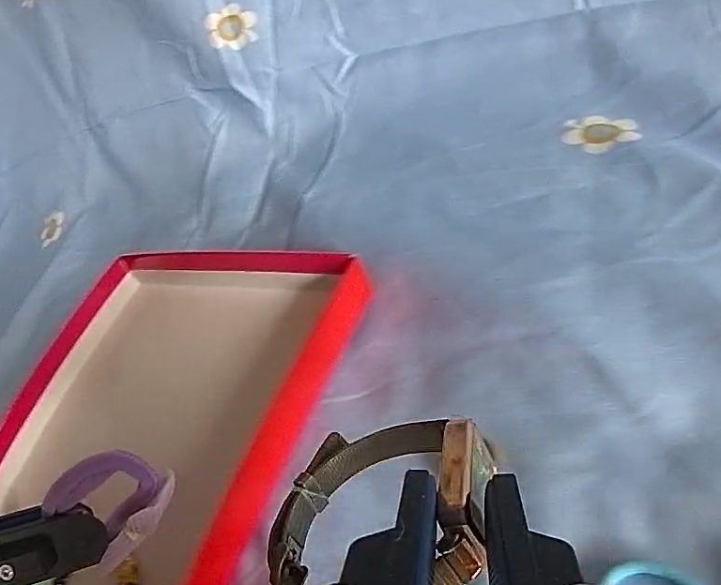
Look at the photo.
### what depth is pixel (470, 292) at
265 mm

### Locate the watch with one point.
(456, 474)

